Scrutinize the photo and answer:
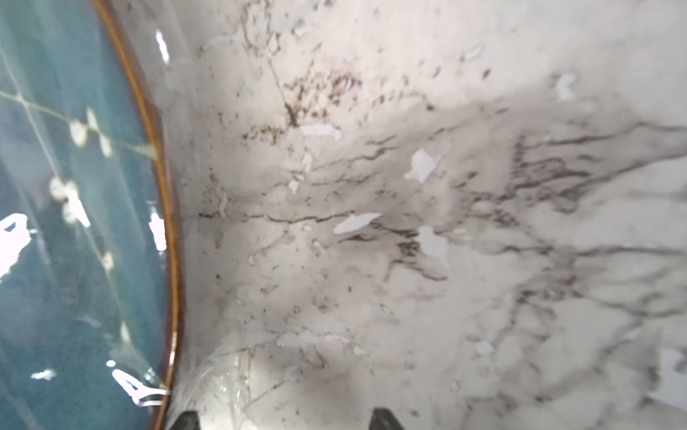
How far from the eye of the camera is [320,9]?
100 millimetres

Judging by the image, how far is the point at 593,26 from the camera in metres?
0.097

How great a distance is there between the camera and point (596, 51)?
0.097 meters

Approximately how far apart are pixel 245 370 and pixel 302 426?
24 mm

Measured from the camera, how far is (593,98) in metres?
0.098

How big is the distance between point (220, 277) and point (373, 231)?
4.8 cm

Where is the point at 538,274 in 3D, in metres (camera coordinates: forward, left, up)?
(0.104, -0.047, -0.014)

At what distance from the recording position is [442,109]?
10.1 cm

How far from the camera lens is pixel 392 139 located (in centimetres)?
10.2

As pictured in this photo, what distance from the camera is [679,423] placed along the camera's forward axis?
0.105m

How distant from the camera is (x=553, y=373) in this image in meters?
0.106

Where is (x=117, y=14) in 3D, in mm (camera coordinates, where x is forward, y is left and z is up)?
(103, 68, 57)

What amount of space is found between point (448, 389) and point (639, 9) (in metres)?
0.095

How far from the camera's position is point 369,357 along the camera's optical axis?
0.109 metres

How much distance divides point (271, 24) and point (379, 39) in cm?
2.9

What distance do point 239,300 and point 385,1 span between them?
0.087 m

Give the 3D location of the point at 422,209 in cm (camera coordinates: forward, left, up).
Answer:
(10.4, -2.0, 0.1)

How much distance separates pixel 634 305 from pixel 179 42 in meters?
0.134
